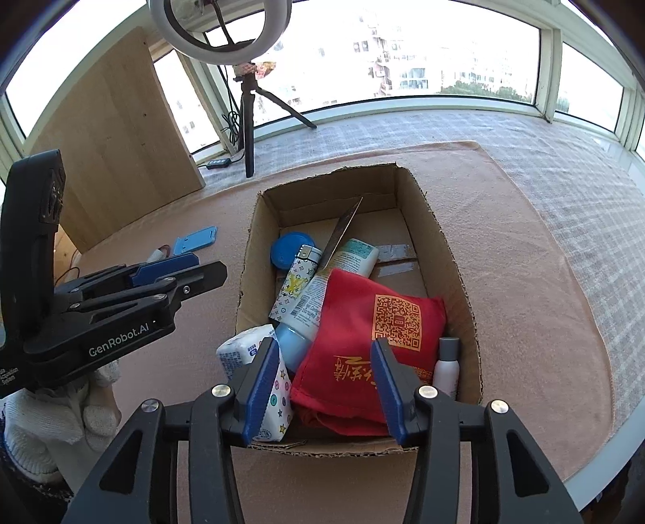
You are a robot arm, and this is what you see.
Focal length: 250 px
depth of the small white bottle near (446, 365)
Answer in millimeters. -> 155mm, roughly.
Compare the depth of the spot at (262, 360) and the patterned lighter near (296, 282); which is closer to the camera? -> The spot at (262, 360) is closest.
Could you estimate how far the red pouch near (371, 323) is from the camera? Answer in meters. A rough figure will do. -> Maybe 0.16m.
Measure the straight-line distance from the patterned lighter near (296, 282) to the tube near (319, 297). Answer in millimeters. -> That's roughly 36mm.
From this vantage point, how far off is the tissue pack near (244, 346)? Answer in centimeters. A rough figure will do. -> That's 14cm.
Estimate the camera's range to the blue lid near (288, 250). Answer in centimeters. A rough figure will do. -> Its depth is about 26cm.
